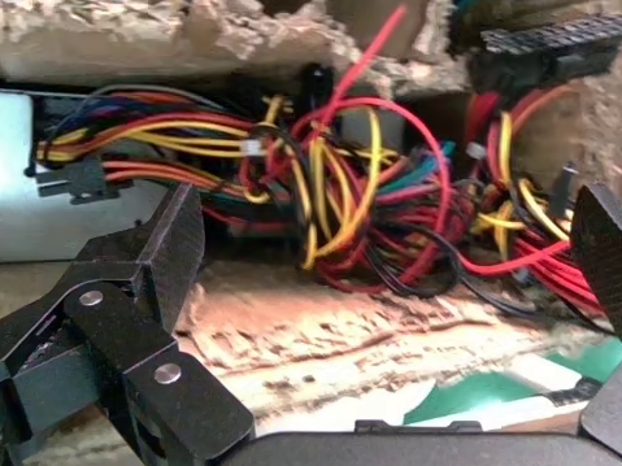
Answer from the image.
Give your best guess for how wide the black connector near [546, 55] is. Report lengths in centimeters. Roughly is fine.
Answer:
Approximately 2 cm.
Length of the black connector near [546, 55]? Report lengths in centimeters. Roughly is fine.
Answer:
Approximately 5 cm.
